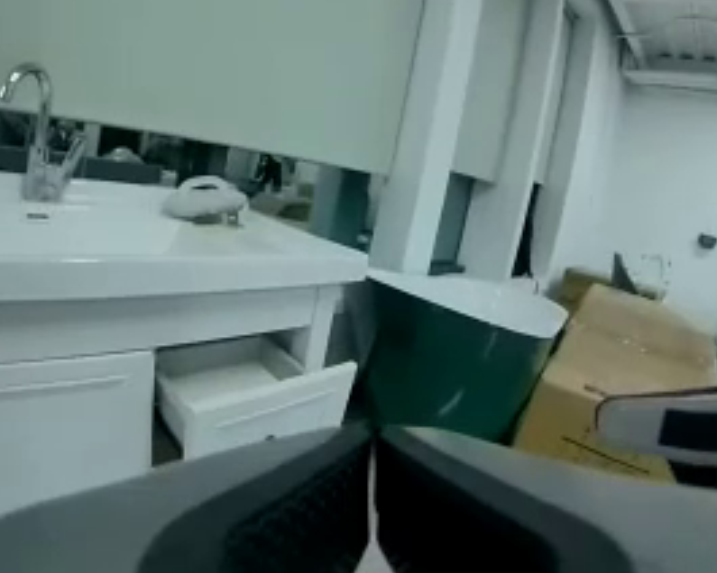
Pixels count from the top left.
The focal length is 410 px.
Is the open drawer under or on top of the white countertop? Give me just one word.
Under

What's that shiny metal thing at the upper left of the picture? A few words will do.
A chrome faucet

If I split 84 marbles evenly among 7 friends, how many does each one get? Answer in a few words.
12 marbles each

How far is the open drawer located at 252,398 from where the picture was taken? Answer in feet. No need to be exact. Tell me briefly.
2 ft, roughly.

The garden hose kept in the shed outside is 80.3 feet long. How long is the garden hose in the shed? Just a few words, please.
80.3 feet

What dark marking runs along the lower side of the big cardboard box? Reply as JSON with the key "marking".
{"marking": "straight line"}

